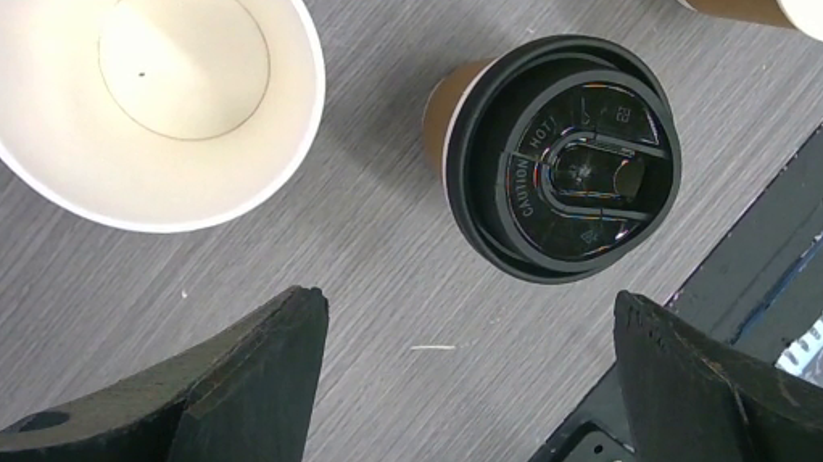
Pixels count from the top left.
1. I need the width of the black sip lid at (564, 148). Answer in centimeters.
8.1
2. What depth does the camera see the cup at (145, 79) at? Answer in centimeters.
24.1
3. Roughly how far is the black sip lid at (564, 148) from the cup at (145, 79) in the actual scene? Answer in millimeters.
162
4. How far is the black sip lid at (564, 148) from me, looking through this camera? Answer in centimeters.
21.0
